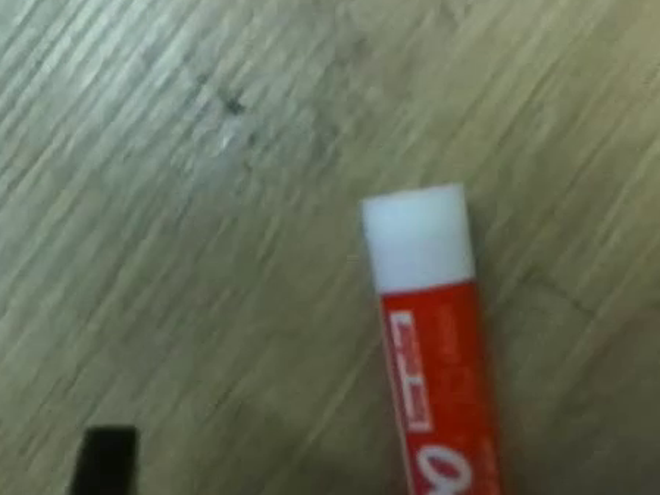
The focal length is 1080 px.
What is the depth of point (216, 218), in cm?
20.0
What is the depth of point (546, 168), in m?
0.197
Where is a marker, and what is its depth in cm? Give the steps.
Location: (412, 223)
Edges: (402, 452), (496, 439)
Apparent span = √((496 - 402)² + (452 - 439)²) = 95 px
True span ≈ 1.6 cm
Distance from the camera = focal length × true span / apparent span = 1080 × 1.6 / 95 = 18.2 cm
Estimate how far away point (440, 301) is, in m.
0.184
